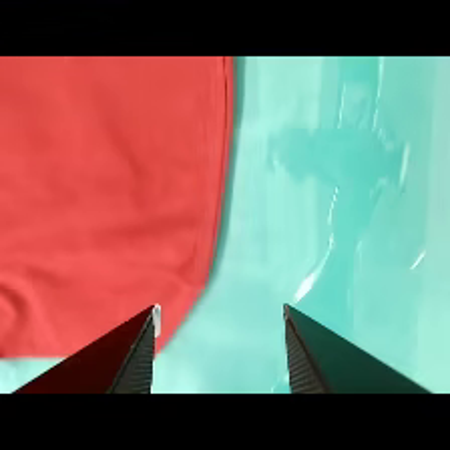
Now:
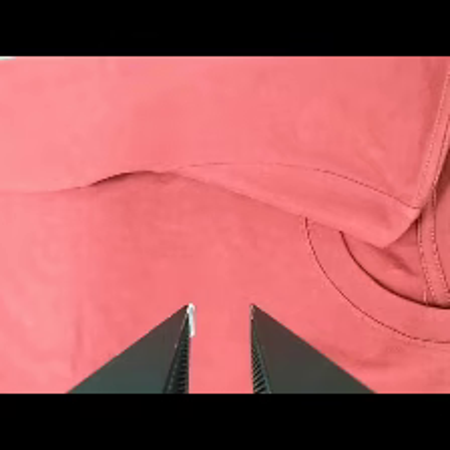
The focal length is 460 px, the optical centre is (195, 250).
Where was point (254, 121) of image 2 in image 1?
out of view
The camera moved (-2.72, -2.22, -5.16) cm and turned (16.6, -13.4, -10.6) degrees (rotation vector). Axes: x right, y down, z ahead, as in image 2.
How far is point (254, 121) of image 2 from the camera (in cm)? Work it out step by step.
Same point in image 1: out of view, so can't triangulate
Depth: about 30.2 cm
